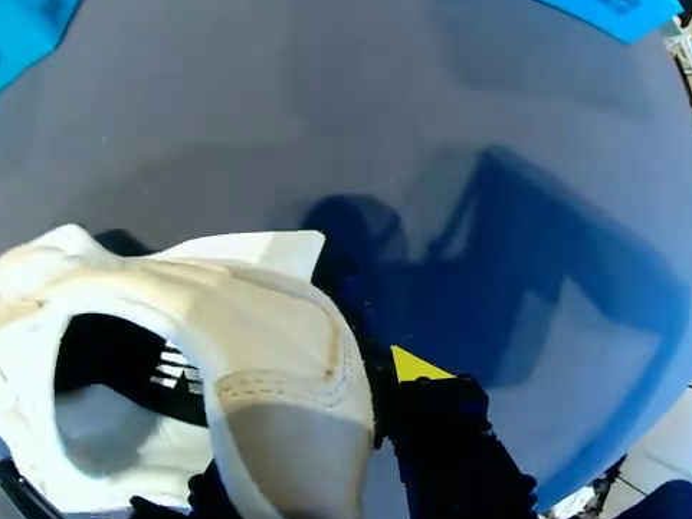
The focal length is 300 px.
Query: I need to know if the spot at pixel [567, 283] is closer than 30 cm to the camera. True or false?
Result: True
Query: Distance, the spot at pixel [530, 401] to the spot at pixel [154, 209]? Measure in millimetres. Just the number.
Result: 335
